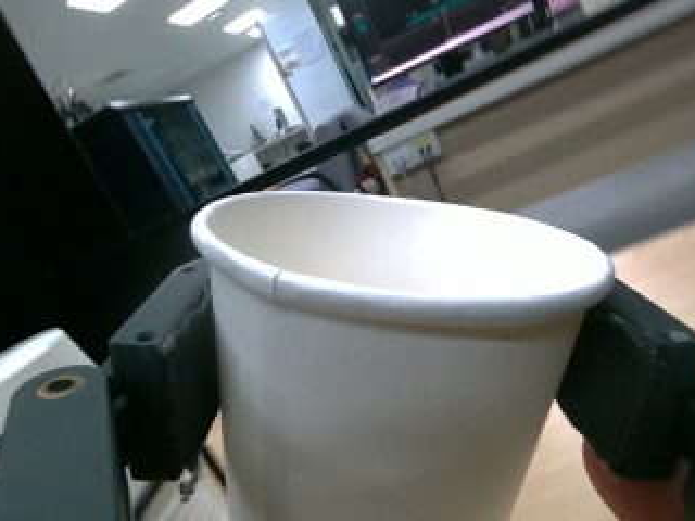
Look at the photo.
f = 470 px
Give me the depth of the spot at pixel <239, 74>. Use meters.

Around 4.48 metres

Compare the spot at pixel <40, 274> with the cup near <385, 359>: which one is closer to the camera?

The cup near <385, 359>

Depth to the spot at pixel <352, 218>, please. Use meters.

Around 0.12 metres

Give the depth of the spot at pixel <116, 157> relative to the camera. Use meters.

Around 1.36 metres

Camera-to-spot at pixel <407, 126> range (meters)?

Around 1.41 metres

Find the distance between the cup near <385, 359> and the spot at pixel <239, 74>. Use meters.

Around 4.88 metres

